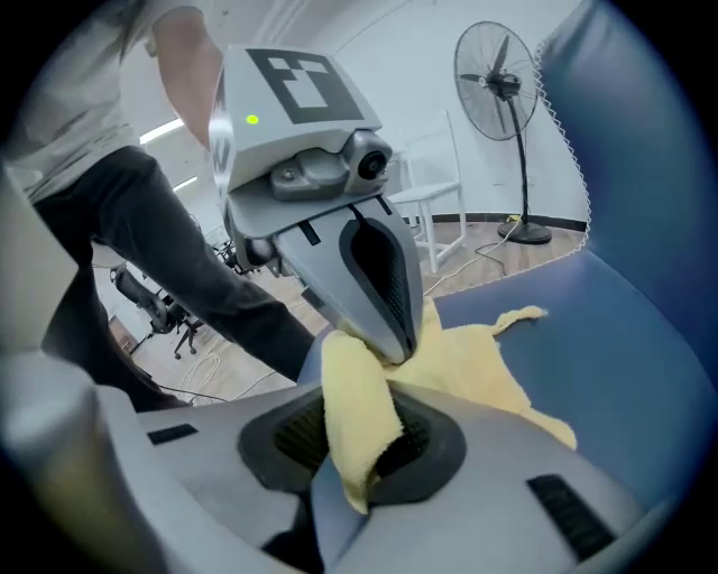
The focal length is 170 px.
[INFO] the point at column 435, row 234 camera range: 131.4 centimeters
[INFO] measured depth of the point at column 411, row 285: 11.9 centimeters
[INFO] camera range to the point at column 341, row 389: 6.1 centimeters
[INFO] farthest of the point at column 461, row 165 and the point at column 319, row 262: the point at column 461, row 165
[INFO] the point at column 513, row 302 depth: 13.2 centimeters
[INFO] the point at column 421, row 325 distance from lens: 12.1 centimeters
